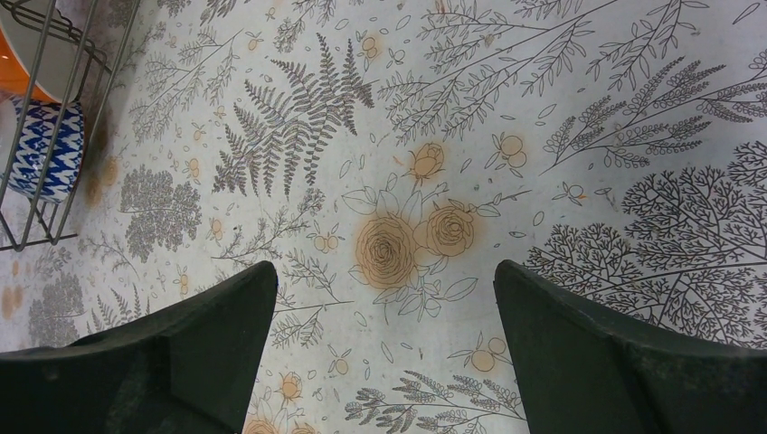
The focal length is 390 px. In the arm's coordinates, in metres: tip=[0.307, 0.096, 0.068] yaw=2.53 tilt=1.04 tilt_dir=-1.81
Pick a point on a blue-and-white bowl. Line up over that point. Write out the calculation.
Blue-and-white bowl: pixel (62, 174)
Spot straight below the gripper: (451, 262)
Error right in the image ≈ -0.367 m
Error up in the image ≈ 0.075 m
Image right, in the arm's axes = (cos(yaw), sin(yaw)) = (cos(2.53), sin(2.53)) = (-0.819, 0.574)
Image up, in the arm's axes = (-sin(yaw), cos(yaw)) = (-0.574, -0.819)
Move = error right × image right + error up × image up = -0.367 × (-0.819, 0.574) + 0.075 × (-0.574, -0.819) = (0.258, -0.272) m
Goal = tip + move = (0.307, 0.096) + (0.258, -0.272) = (0.565, -0.176) m
Length of the move = √(0.258² + (-0.272)²) = 0.375 m
Already lined up (within 0.02 m)? 0.375 ≥ 0.02, so no
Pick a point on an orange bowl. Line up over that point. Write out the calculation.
Orange bowl: pixel (20, 80)
Spot straight below the gripper: (451, 262)
Error right in the image ≈ -0.342 m
Error up in the image ≈ 0.145 m
Image right, in the arm's axes = (cos(yaw), sin(yaw)) = (cos(2.53), sin(2.53)) = (-0.819, 0.574)
Image up, in the arm's axes = (-sin(yaw), cos(yaw)) = (-0.574, -0.819)
Move = error right × image right + error up × image up = -0.342 × (-0.819, 0.574) + 0.145 × (-0.574, -0.819) = (0.197, -0.315) m
Goal = tip + move = (0.307, 0.096) + (0.197, -0.315) = (0.504, -0.219) m
Length of the move = √(0.197² + (-0.315)²) = 0.372 m
Already lined up (within 0.02 m)? 0.372 ≥ 0.02, so no
